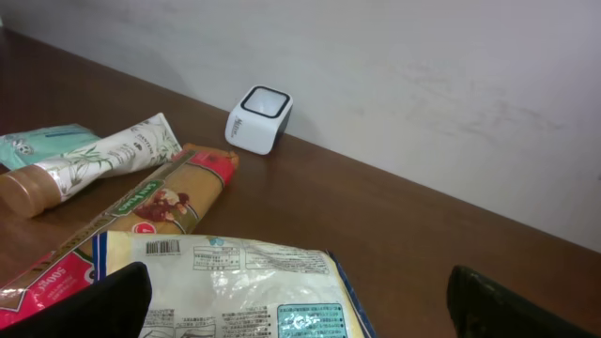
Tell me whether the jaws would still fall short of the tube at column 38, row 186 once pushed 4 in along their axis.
Yes

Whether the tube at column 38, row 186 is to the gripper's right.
No

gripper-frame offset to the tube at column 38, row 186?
Left by 10.0 in, down by 2.6 in, forward by 7.3 in

